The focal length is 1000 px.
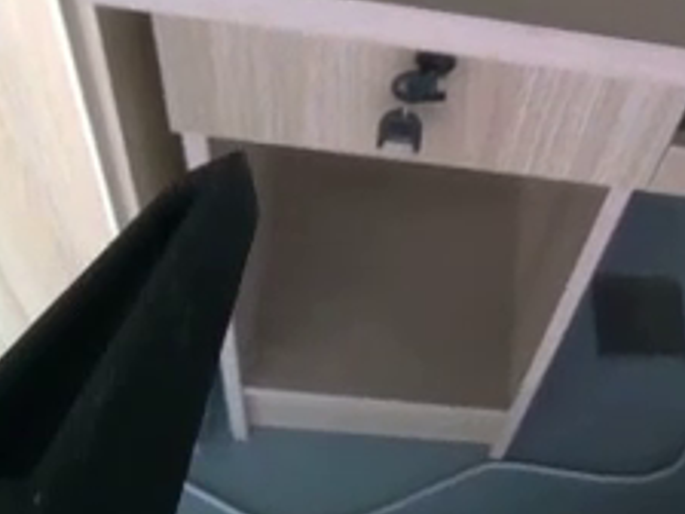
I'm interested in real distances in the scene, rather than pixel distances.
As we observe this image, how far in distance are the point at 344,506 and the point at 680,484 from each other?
1.226ft

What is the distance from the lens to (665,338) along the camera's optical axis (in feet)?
3.864

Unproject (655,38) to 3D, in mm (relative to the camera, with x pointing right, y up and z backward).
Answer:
(161, 114, -500)

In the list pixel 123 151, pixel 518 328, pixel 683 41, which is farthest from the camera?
pixel 518 328

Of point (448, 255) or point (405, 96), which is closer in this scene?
point (405, 96)

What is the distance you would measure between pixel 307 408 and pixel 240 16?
23.18 inches

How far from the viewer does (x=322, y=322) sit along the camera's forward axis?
1048mm

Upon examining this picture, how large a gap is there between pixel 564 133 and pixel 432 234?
522 mm

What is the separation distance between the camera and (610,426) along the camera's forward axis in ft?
3.694

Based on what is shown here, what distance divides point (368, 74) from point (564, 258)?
1.017ft

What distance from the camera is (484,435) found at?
1.071 m

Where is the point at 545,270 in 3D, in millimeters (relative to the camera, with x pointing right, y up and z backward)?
(182, -13, -889)

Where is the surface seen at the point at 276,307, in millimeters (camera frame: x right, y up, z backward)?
(-63, -51, -1053)

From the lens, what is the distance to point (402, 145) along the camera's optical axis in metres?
0.581

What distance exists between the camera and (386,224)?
3.638 feet

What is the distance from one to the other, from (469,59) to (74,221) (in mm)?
299

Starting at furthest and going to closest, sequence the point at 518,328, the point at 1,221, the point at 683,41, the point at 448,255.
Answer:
the point at 448,255, the point at 518,328, the point at 1,221, the point at 683,41

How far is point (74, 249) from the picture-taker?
73.3 cm

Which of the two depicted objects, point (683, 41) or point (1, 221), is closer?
point (683, 41)

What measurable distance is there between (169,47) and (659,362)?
0.799m

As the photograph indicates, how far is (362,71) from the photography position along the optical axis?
0.555 metres

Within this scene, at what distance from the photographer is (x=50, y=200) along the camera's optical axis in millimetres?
682
